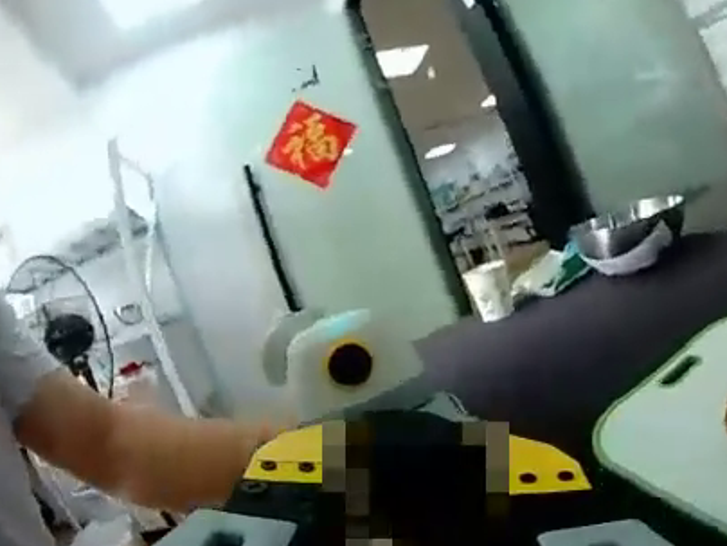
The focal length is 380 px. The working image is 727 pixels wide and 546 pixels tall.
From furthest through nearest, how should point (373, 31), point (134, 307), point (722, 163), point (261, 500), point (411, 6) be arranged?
point (373, 31)
point (134, 307)
point (411, 6)
point (722, 163)
point (261, 500)

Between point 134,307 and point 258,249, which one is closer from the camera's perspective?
point 134,307

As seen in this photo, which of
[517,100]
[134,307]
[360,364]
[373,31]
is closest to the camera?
[360,364]

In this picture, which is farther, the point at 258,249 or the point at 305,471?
the point at 258,249

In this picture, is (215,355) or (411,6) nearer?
(411,6)

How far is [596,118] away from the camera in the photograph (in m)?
0.645

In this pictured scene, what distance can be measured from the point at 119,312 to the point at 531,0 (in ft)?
5.958

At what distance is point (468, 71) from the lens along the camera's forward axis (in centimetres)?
109.6

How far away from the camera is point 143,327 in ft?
4.475

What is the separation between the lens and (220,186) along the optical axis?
1678 mm

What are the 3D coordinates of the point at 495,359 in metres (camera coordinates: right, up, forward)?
(0.154, -0.105, 0.426)

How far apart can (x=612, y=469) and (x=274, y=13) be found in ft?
7.217

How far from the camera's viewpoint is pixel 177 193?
167.4cm

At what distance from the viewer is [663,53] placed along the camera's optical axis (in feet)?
1.372

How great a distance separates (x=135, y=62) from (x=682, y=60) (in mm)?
2349

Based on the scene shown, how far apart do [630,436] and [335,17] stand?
6.897ft

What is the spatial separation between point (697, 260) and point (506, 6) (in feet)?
2.456

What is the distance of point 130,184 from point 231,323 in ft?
2.714

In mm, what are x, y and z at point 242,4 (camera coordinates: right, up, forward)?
(-692, 1354, 1547)

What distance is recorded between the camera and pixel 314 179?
169.3 cm

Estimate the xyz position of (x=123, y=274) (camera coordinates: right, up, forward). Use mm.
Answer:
(-1244, -30, 1680)

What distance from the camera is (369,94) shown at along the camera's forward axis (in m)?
1.698

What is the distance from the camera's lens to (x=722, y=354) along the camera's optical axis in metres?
0.187
